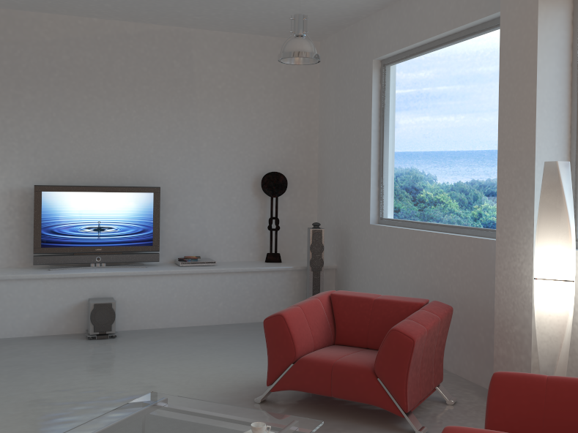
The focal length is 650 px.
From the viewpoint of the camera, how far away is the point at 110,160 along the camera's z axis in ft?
24.9

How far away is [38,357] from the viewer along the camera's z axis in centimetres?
602

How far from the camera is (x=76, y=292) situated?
695 cm

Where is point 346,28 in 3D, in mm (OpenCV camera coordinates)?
(681, -2240, 7658)

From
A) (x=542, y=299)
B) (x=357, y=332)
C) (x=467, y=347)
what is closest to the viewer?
(x=542, y=299)

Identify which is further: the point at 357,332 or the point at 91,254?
the point at 91,254

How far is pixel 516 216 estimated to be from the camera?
4580 millimetres

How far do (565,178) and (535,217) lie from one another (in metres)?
0.51

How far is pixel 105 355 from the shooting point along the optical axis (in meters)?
6.09

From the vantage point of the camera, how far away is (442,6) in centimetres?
577

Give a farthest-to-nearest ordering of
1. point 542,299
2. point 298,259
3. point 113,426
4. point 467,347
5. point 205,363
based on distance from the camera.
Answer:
point 298,259
point 205,363
point 467,347
point 542,299
point 113,426

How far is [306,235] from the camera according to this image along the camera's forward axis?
8477 millimetres

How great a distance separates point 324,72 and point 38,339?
181 inches

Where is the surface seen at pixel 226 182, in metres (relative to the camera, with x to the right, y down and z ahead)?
(-0.77, -0.42, 8.07)

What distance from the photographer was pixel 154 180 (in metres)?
7.76

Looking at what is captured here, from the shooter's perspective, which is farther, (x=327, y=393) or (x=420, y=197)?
(x=420, y=197)

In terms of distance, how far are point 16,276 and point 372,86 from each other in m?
4.23

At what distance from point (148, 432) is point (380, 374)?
1592mm

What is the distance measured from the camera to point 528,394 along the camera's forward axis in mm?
3142

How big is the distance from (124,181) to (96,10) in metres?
1.94

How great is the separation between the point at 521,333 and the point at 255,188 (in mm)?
4350

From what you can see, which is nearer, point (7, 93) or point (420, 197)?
point (420, 197)

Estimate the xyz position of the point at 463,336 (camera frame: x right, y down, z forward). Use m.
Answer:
(1.48, 1.01, 5.52)
